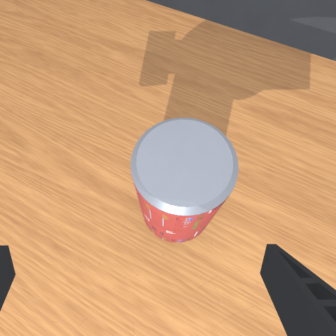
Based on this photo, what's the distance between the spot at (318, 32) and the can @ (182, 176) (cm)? approx. 60.5cm
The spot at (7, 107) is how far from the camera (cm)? approx. 33.1cm
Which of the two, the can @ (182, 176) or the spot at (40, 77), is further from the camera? the spot at (40, 77)
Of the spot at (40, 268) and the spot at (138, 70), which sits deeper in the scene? the spot at (138, 70)
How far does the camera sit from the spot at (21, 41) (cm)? approx. 37.2cm
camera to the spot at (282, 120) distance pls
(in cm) approx. 32.9cm
